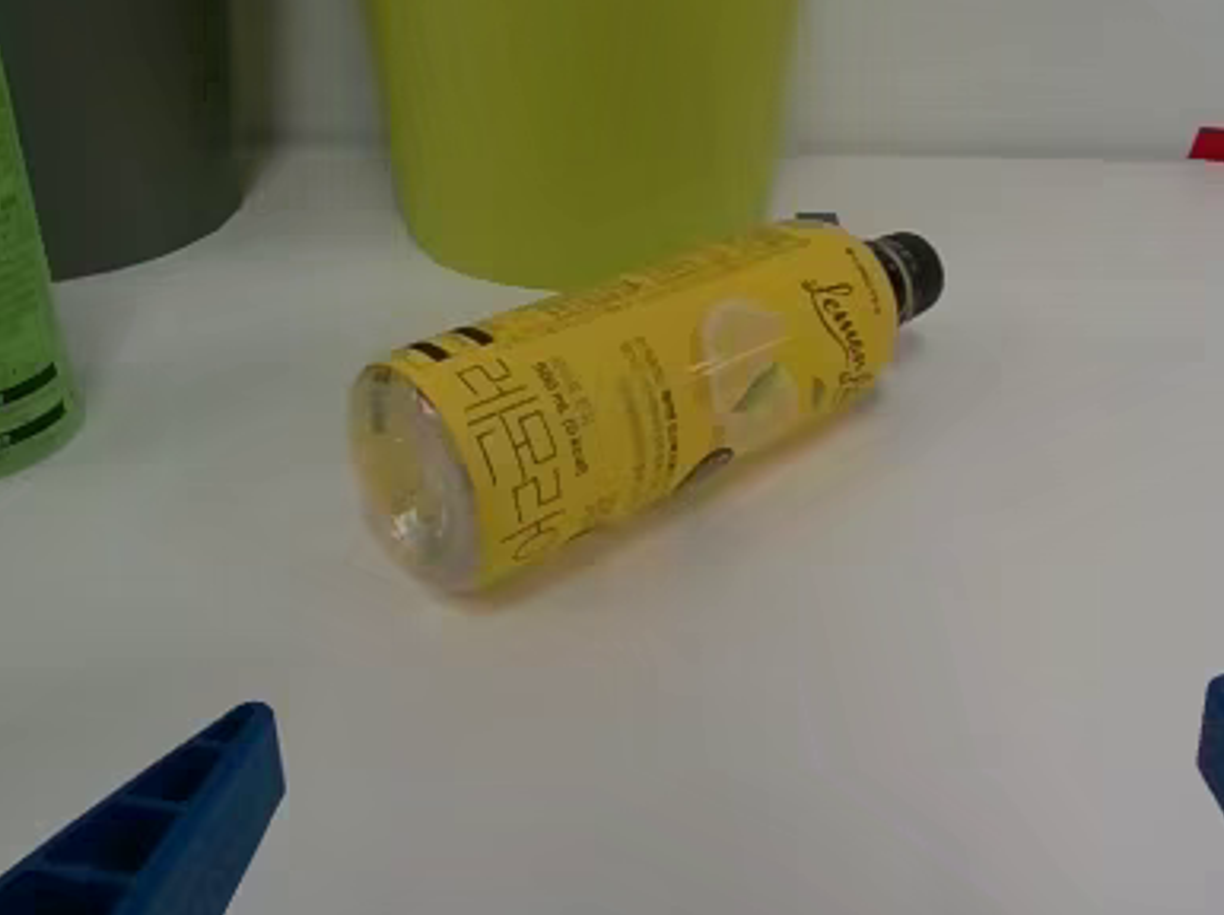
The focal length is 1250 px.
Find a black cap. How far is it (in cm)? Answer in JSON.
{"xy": [914, 274], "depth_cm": 42.1}
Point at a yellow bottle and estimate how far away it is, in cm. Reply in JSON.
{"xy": [507, 443], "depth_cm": 29.5}
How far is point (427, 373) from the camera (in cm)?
29.6
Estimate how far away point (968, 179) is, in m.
0.627
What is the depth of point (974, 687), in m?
0.304
